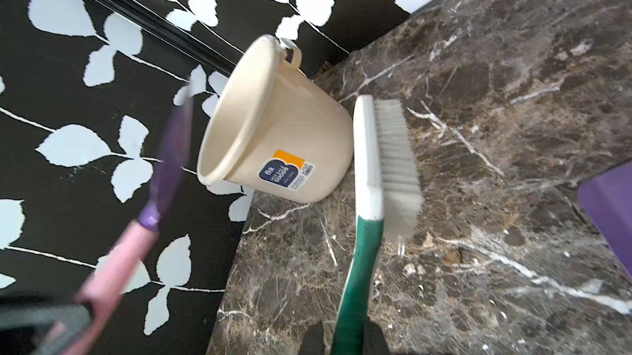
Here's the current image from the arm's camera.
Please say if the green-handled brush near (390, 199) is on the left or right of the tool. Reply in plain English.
With the gripper as reference, the green-handled brush near (390, 199) sits to the right.
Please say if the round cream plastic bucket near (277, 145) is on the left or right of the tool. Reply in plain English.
With the gripper as reference, the round cream plastic bucket near (277, 145) sits to the left.
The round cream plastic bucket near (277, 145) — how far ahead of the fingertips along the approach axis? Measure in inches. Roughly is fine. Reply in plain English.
To be level with the round cream plastic bucket near (277, 145), the gripper must still advance 11 in.
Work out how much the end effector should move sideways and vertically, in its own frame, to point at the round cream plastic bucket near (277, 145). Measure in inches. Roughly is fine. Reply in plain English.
To center the round cream plastic bucket near (277, 145) on the tool axis, the gripper moves 3 in to the left and 2 in down.
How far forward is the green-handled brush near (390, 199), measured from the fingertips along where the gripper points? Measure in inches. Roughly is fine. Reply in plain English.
For the fingertips to be even with the green-handled brush near (390, 199), the arm must advance 2 in.
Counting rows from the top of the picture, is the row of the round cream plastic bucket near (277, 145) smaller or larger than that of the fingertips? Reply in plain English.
The row number is smaller for the round cream plastic bucket near (277, 145).
